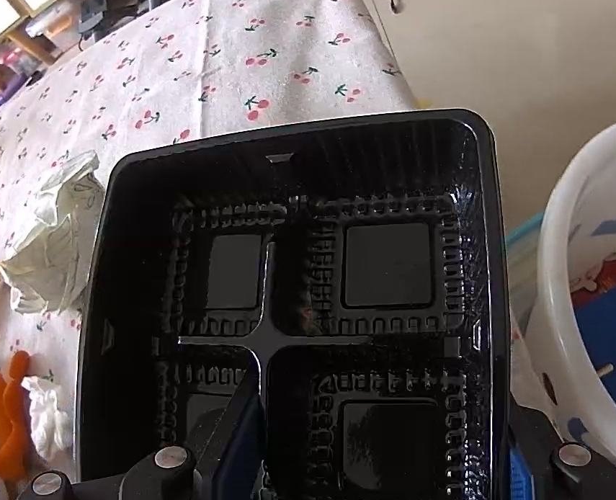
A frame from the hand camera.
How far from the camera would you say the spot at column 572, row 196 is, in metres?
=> 0.164 metres
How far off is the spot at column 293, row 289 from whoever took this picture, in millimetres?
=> 125 millimetres
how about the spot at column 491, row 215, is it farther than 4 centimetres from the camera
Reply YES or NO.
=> YES
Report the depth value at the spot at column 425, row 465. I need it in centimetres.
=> 10.0 centimetres
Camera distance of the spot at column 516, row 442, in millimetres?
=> 76 millimetres
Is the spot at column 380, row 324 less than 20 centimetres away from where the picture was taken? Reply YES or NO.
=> YES
